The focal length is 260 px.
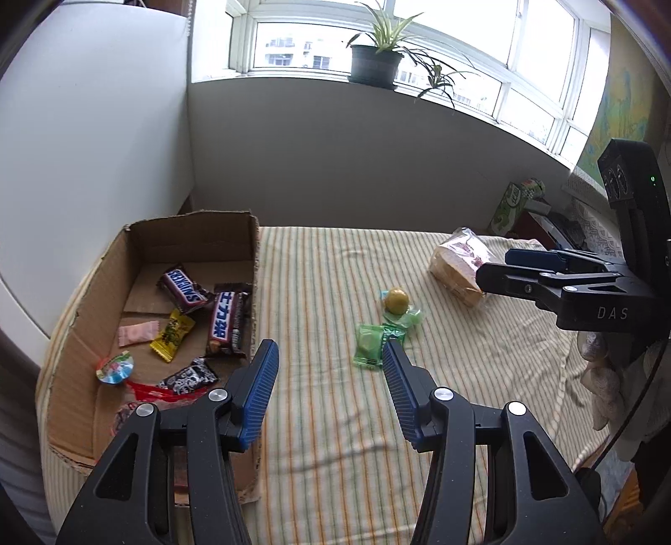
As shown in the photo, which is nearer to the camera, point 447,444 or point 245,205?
point 447,444

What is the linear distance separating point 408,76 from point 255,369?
5.118 feet

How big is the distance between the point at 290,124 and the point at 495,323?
0.643 meters

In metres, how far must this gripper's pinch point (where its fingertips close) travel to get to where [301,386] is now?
0.094

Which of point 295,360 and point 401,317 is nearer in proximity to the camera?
point 295,360

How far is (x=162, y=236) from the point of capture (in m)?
0.249

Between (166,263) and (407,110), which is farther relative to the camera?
(407,110)

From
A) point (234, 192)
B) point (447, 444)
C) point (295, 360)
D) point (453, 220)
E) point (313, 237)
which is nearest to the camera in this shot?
point (447, 444)

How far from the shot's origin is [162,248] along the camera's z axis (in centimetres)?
25.8

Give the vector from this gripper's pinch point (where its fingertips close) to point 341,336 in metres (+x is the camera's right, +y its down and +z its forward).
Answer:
(0.010, 0.020, 0.112)

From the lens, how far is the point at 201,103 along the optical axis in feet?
1.632

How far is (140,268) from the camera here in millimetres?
254

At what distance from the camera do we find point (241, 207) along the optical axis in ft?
2.458

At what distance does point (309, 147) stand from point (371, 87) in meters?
0.242

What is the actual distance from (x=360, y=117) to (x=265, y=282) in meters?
0.568

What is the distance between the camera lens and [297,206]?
77.7cm

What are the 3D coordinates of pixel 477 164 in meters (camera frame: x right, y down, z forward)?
(0.503, -0.393, 0.724)

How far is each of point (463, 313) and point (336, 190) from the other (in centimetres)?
58.3

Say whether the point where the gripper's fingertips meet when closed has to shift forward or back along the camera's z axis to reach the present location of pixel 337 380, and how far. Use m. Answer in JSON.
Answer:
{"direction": "forward", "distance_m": 0.081}

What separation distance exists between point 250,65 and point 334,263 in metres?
1.305

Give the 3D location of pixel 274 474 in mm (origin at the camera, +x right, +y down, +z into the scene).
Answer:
(-41, 143, 146)

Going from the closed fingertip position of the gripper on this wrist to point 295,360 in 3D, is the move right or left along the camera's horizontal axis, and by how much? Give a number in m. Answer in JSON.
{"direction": "left", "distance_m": 0.031}

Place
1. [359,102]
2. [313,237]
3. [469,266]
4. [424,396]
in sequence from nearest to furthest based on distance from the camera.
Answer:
1. [424,396]
2. [469,266]
3. [313,237]
4. [359,102]

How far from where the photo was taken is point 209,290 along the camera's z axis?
25.2 centimetres

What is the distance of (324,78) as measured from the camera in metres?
0.526

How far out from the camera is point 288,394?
0.642 ft

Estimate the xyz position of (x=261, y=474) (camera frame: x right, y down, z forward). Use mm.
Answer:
(-51, 143, 144)
